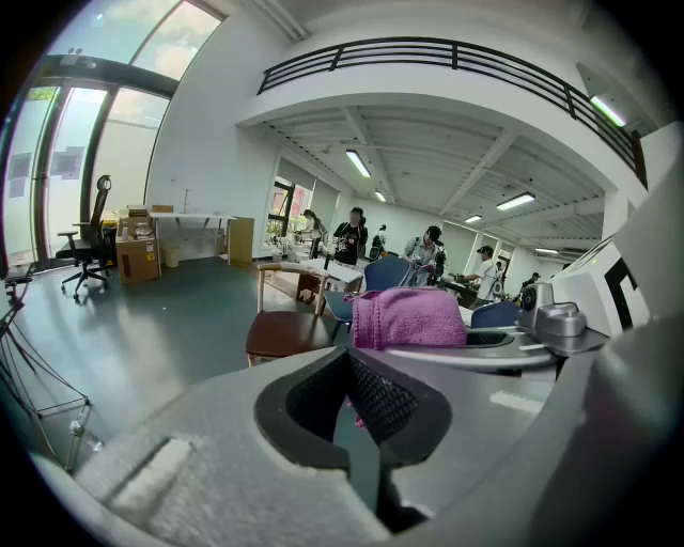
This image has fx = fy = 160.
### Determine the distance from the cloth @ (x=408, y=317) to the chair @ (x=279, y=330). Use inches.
Approximately 29.6 in

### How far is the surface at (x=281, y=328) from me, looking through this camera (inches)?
Approximately 29.0 in

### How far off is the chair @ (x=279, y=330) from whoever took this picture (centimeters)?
Approximately 72.2 cm

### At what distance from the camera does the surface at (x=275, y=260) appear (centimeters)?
Approximately 367.1 cm

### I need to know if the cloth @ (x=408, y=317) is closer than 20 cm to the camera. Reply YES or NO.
YES

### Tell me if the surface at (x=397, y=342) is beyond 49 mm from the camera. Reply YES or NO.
YES

